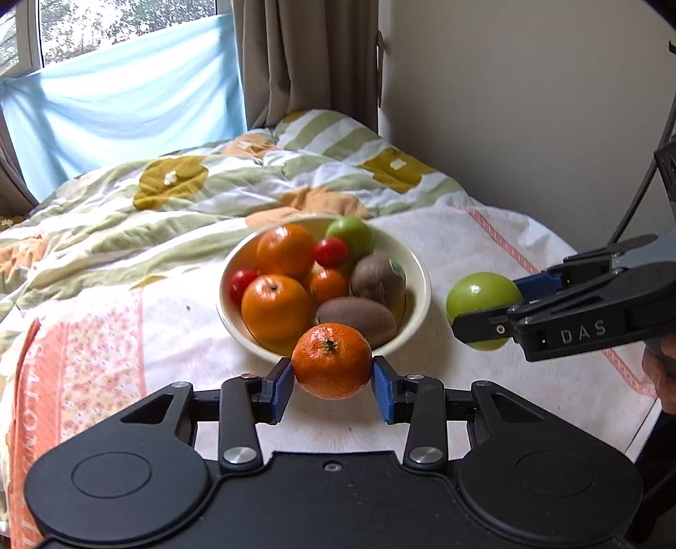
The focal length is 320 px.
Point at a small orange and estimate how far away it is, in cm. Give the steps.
Position in the image: (332, 362)
Edges: (291, 361), (372, 361)
Size in pixels = 372 - 291 = 81 px
True size: about 3.6 cm
Distance from the camera = focal length * true size / size in pixels = 320 * 3.6 / 81 = 14.2 cm
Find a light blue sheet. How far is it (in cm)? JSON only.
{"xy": [160, 92], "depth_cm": 102.3}
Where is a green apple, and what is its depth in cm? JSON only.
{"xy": [480, 290], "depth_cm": 18.4}
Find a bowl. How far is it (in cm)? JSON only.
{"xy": [243, 258], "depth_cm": 31.6}
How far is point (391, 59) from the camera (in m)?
1.07
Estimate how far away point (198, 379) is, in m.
0.25
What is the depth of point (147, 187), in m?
0.81
